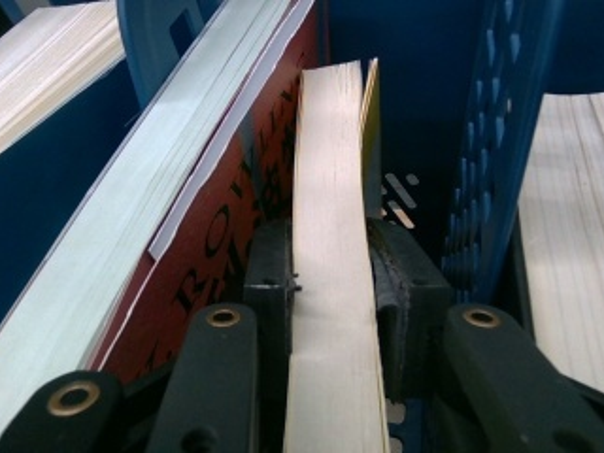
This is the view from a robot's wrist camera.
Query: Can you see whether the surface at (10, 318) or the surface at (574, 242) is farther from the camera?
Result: The surface at (574, 242)
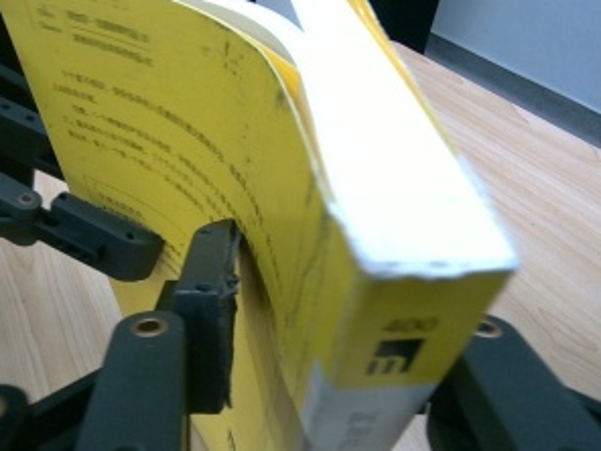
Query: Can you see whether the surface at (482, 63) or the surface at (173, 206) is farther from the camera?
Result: The surface at (482, 63)
